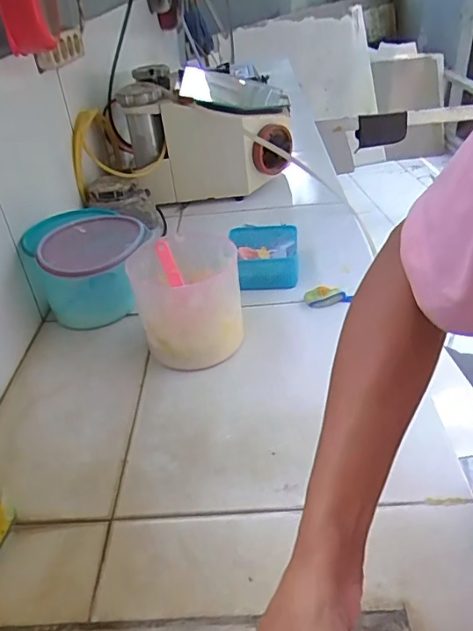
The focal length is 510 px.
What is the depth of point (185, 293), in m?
0.703
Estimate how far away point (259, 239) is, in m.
0.924
